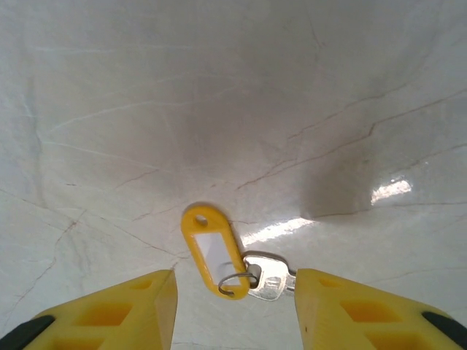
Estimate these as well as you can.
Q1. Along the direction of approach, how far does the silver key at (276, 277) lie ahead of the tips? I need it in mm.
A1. 24

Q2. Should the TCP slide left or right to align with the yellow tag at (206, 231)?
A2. left

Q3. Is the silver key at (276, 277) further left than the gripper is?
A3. no

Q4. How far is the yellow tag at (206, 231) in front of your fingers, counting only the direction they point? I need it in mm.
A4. 30

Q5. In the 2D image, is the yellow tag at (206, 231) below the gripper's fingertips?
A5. no

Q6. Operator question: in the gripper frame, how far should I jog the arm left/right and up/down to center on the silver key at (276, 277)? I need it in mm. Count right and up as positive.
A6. [18, -22]

